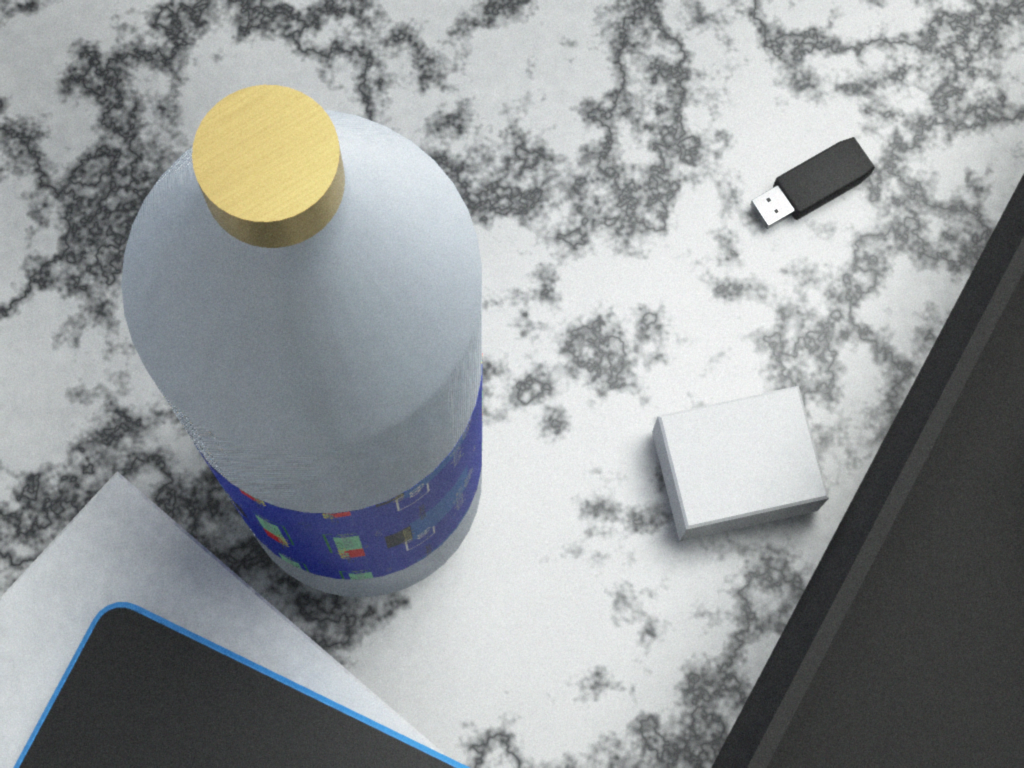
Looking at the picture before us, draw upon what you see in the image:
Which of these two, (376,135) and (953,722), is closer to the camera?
(376,135)

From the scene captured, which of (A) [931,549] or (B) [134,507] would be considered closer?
(B) [134,507]

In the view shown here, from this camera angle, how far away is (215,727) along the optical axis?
58.3 cm

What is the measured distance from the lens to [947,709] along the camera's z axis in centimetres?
65.6

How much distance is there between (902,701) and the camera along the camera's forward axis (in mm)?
657

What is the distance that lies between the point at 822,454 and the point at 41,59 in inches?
13.20

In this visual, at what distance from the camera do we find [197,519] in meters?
0.673

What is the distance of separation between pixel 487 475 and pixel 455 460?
141mm

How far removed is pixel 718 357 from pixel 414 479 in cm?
21.1

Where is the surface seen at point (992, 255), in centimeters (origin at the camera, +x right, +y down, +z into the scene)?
(16.9, -4.5, 65.2)

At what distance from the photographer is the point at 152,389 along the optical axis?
68.5 centimetres

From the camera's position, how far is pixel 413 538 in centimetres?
58.7

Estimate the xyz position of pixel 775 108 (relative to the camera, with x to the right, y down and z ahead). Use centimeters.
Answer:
(10.2, -10.7, 71.8)

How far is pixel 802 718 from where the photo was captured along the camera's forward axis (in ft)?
2.147

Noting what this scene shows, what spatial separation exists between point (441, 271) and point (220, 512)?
0.264 m

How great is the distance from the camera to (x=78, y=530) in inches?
23.89

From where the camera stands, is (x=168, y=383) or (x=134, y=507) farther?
(x=134, y=507)
